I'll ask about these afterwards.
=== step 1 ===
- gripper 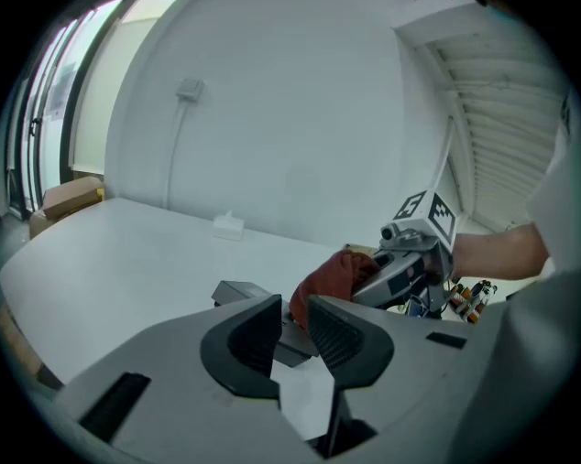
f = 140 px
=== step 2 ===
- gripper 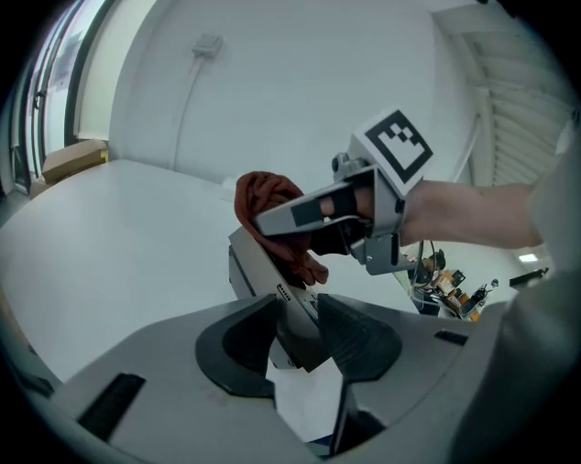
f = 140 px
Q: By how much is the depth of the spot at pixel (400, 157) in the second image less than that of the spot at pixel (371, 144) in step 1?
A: 52.7cm
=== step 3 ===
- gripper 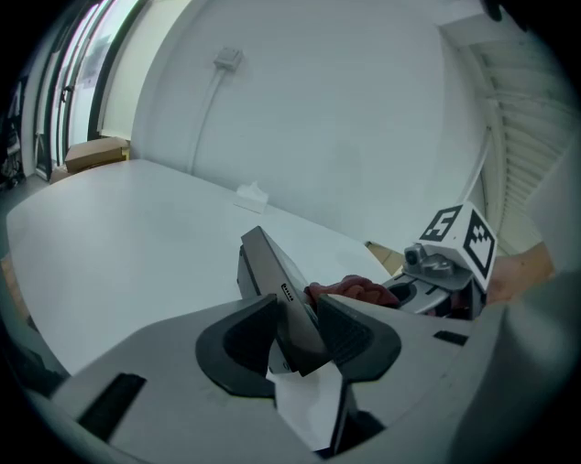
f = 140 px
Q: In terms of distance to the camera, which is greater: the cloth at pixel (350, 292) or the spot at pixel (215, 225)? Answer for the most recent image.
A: The spot at pixel (215, 225)
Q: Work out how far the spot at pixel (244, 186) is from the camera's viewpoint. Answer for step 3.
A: Roughly 42.5cm
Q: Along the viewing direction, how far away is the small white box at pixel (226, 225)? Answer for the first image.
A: Roughly 42.7cm
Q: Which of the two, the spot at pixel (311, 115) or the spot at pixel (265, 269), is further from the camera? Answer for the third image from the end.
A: The spot at pixel (311, 115)
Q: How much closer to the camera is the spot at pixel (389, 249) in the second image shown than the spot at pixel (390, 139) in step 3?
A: 36.7cm
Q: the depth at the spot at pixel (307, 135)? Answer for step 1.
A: Roughly 51.8cm
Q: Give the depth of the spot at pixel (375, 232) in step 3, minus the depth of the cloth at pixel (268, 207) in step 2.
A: 60.8cm
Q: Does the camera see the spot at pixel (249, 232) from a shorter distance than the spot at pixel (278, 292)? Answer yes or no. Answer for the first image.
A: No
